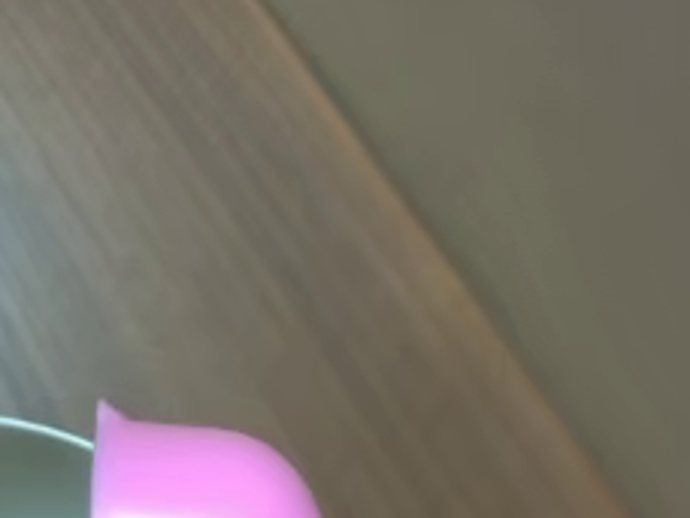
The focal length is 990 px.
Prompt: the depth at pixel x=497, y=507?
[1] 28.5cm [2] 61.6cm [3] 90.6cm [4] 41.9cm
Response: 4

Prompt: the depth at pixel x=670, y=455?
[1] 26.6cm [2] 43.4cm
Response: 2

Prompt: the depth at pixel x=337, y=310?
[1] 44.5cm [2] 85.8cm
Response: 1

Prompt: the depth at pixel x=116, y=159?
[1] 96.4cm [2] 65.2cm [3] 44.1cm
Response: 3

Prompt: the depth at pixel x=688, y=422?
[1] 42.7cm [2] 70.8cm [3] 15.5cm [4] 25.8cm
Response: 1

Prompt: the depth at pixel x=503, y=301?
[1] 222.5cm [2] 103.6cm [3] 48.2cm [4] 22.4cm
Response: 3

